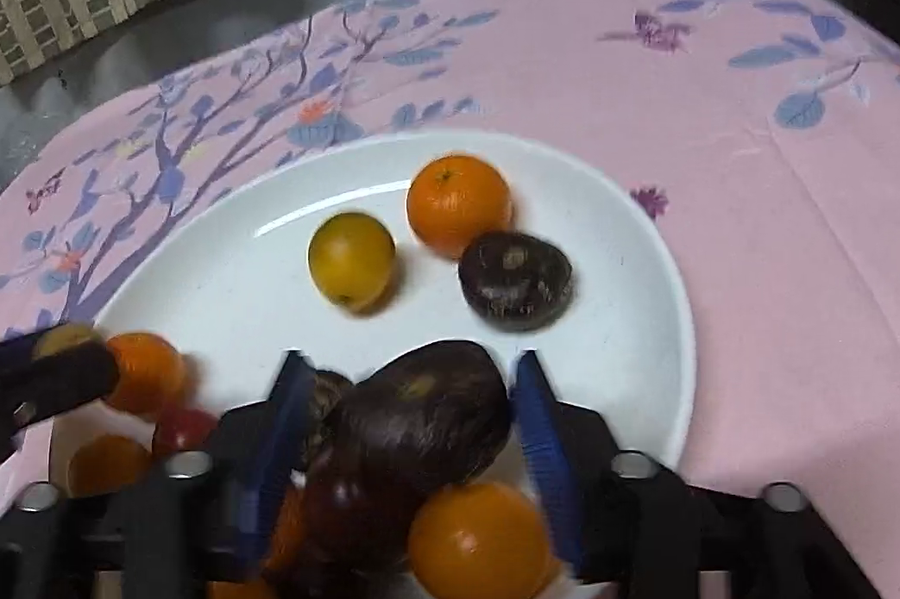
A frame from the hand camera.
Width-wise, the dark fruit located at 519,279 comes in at 4 cm.
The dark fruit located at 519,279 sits 19 cm from the camera.
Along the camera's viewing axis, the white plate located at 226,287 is 26 cm out.
